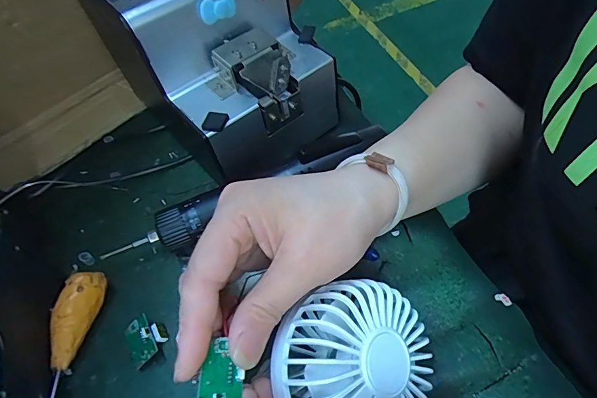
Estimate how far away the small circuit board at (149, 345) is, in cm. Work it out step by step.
Endpoints: (163, 325), (134, 363)
True span ≈ 3.3 cm
Span in the image = √((163 − 134)² + (363 − 325)²) = 48 px
Focal length ≈ 390 px
Depth = focal length × true span ÷ span in the image = 390 × 3.3 ÷ 48 = 26.8 cm
